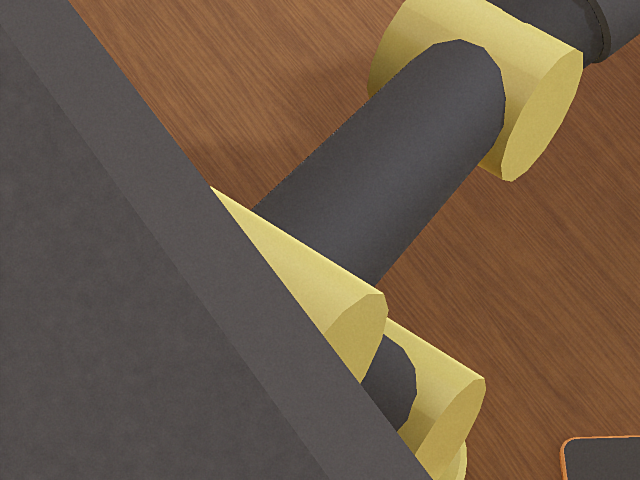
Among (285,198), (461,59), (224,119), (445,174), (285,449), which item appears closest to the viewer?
(285,449)

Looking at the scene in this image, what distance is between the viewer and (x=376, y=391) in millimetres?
849

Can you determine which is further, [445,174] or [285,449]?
[445,174]

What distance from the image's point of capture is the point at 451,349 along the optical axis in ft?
3.60

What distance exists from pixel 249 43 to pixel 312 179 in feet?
1.50

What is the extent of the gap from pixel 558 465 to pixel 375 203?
12.42 inches

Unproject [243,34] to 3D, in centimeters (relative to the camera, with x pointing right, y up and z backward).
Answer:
(-5.5, 14.7, -124.7)

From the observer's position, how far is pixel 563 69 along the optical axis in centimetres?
97.9

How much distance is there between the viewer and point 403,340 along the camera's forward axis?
951 millimetres

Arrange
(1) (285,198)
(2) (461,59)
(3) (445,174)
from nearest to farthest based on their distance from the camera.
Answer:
(1) (285,198) < (3) (445,174) < (2) (461,59)

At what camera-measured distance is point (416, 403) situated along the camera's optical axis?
3.022 feet

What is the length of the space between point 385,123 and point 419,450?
0.18 m

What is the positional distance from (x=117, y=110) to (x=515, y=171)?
0.56m

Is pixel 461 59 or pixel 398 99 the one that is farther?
pixel 461 59

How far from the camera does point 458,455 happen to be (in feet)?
3.34

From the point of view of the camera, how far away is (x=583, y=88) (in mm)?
1219

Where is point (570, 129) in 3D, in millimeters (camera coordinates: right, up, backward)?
(172, 76, -1198)

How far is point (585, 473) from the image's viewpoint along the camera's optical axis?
3.412 ft

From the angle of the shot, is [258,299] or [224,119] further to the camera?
[224,119]

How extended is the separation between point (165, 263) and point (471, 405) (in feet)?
1.76

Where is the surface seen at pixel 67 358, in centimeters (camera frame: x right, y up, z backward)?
(-9.4, -4.4, -64.9)

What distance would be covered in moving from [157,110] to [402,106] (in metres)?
0.36

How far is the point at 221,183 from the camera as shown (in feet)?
3.84
